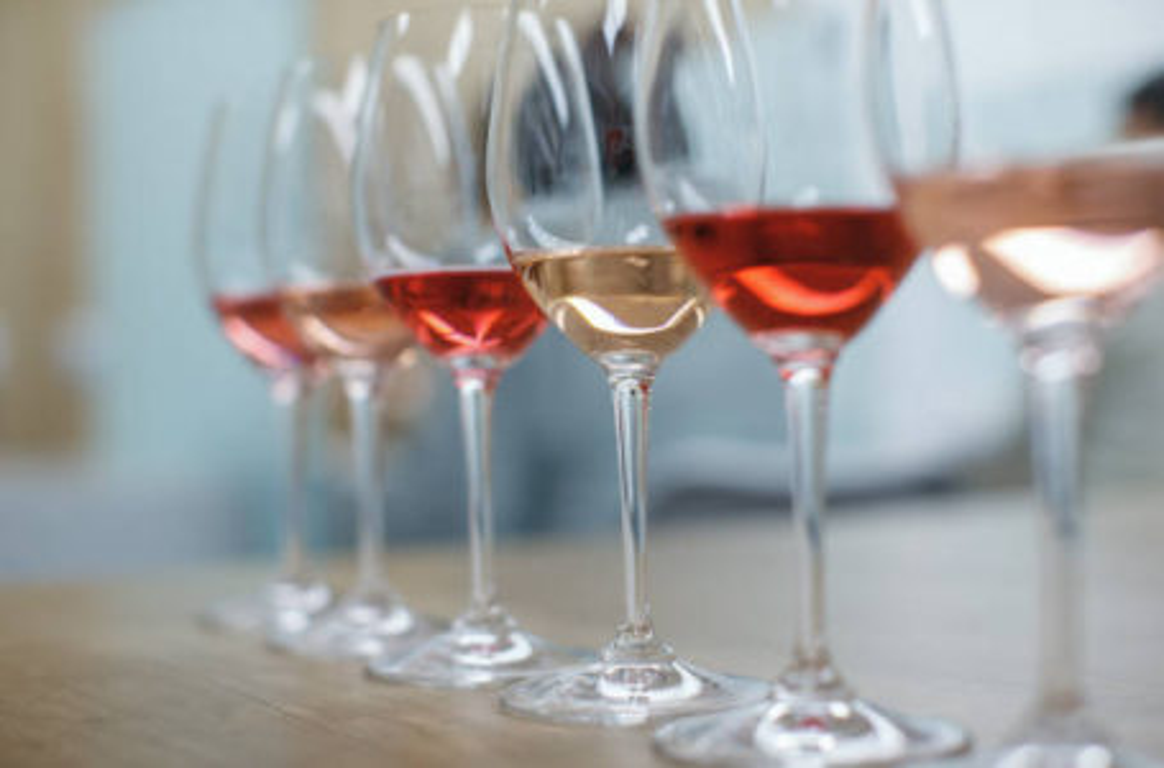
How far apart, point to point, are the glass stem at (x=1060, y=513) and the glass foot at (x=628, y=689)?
A straight line from the glass stem at (x=1060, y=513) to the glass foot at (x=628, y=689) would be 16.2 cm long.
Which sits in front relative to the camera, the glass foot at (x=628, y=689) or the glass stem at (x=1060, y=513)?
In the comparison between the glass foot at (x=628, y=689) and the glass stem at (x=1060, y=513), the closer to the camera is the glass stem.
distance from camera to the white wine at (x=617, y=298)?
The picture puts the white wine at (x=617, y=298) at a depth of 69.2 cm.
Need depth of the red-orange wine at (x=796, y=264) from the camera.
The red-orange wine at (x=796, y=264) appears at a camera distance of 62.4 cm.
